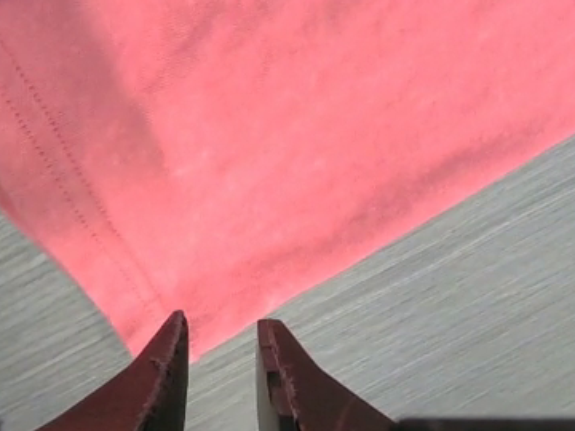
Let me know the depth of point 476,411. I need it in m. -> roughly 0.319 meters
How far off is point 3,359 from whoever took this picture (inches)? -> roughly 8.1 inches
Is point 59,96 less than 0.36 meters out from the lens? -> yes
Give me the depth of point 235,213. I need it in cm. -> roughly 20.3 centimeters
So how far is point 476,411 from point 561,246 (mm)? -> roughly 101 millimeters
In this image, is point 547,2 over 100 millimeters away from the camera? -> yes
